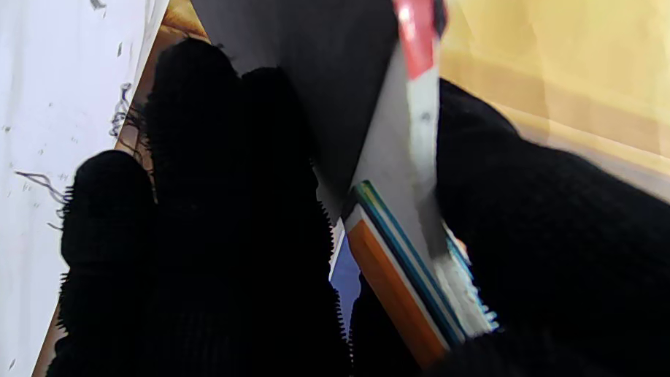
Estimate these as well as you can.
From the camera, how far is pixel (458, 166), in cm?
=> 8 cm
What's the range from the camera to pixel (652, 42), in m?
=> 0.53 m
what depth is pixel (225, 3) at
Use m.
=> 0.12 m
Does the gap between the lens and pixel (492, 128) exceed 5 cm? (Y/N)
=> Y
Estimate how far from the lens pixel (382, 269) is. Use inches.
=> 4 in
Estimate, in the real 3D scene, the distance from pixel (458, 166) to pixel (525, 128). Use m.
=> 0.49 m
